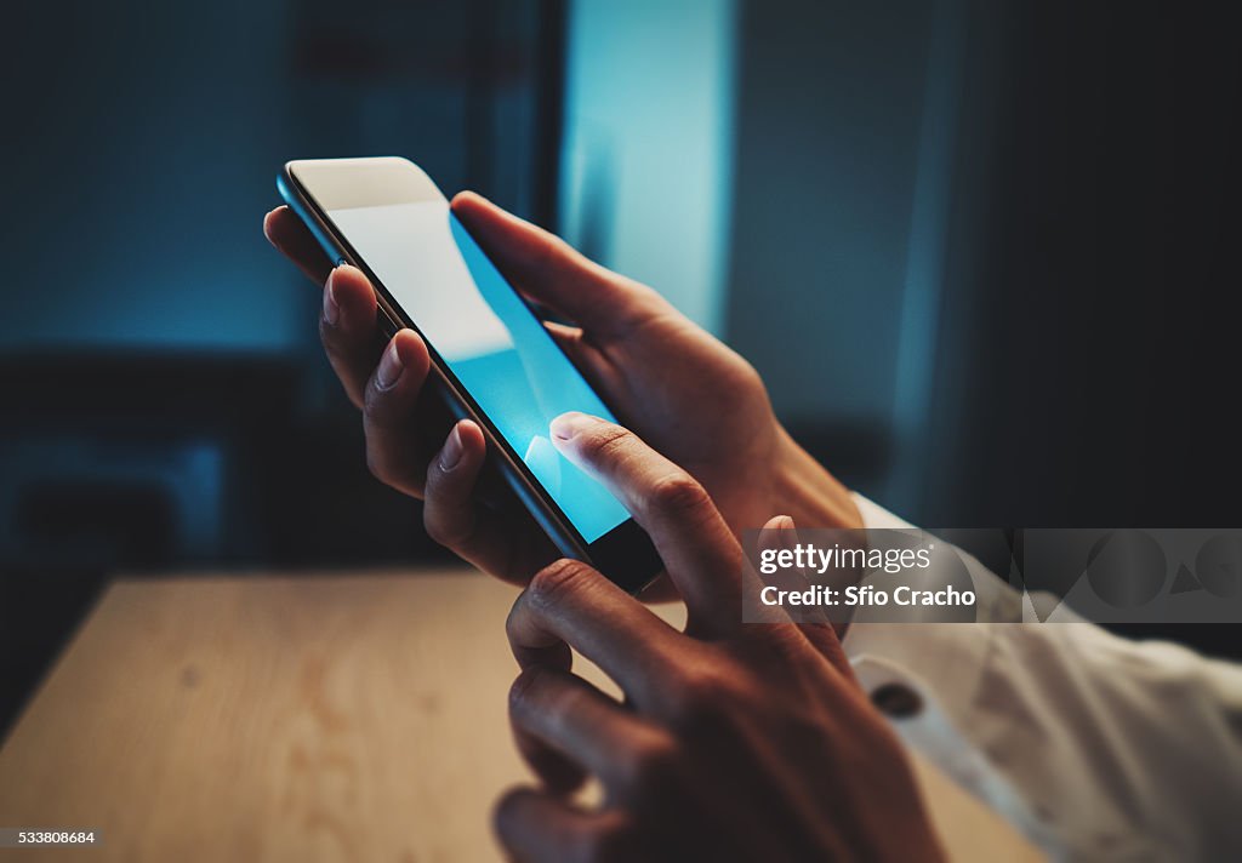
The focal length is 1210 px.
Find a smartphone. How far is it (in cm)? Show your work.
Pixel: (471, 343)
Edges: (337, 160), (650, 581)
Span in the image = √((650 - 337)² + (581 - 160)²) = 525 px
Real span ≈ 13.0 cm
Distance from the camera = focal length · real span / span in the image = 1210 · 13.0 / 525 = 30.0 cm
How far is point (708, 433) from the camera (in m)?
0.368
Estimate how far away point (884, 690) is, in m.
0.333
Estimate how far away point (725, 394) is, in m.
0.369
